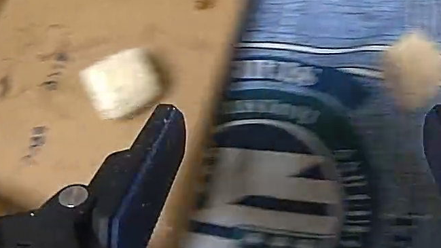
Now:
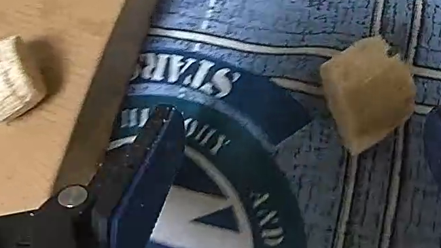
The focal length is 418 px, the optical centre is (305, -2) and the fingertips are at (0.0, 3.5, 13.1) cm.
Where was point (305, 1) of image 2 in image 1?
[357, 17]
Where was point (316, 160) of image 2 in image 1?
[383, 123]
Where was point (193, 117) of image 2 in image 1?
[286, 102]
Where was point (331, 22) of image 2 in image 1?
[378, 29]
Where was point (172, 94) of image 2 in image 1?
[266, 87]
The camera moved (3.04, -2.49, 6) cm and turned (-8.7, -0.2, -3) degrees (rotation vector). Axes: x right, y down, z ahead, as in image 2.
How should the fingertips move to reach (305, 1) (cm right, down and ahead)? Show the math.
Same point in image 1: (357, 17)
Lens distortion: small
With the camera's turn undone = (357, 17) rotated by (8.7, 0.2, 3) degrees = (359, -44)
Shift in x = 359 - 305 = 54 px
Pixels from centre = 359 - 305 = 54 px
Depth = (focal length * move right - pixels from centre * move ahead) / shift = (418 * 3.04 - 54 * 6) / 54 = (1270.72 - 324) / 54 = 946.72 / 54 = 17.5 cm
Right of the camera = (x - centre x) * depth / focal length = (305 - 305) * 17.5 / 418 = 0.0 cm
Down from the camera = (y - centre y) * depth / focal length = (1 - (-2)) * 17.5 / 418 = 0.1 cm
Offset = (right, down, depth) - fingertips = (0.0, 0.1, 17.5) - (0.0, 3.5, 13.1) = (0.0, -3.4, 4.4) cm
Between the fingers? no
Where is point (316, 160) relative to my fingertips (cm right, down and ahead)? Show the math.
Same point in image 1: (383, 123)
Lens distortion: small
With the camera's turn undone = (383, 123) rotated by (8.7, 0.2, 3) degrees = (377, 60)
Shift in y = 60 - 160 = -100 px
Pixels from centre = 60 - (-2) = 62 px
Depth = (focal length * move down - pixels from centre * move ahead) / shift = (418 * (-2.49) - 62 * 6) / (-100) = (-1040.82 - 372) / (-100) = -1412.82 / (-100) = 14.1 cm
Right of the camera ≈ 0.4 cm
Down from the camera ≈ 5.8 cm
Offset = (right, down, depth) - fingertips = (0.4, 5.8, 14.1) - (0.0, 3.5, 13.1) = (0.4, 2.3, 1.0) cm
Between the fingers? no
